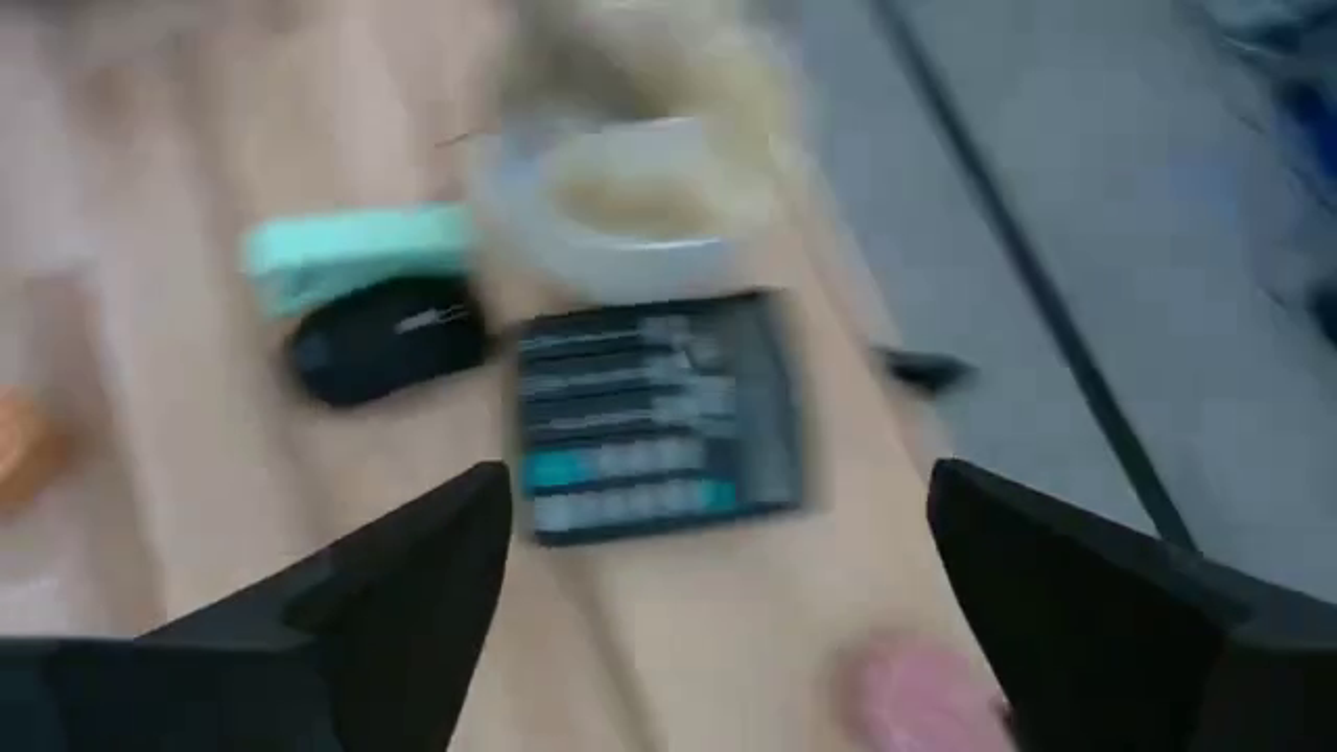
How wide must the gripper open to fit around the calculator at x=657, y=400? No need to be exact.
14 centimetres.
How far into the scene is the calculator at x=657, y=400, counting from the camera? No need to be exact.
34 centimetres.
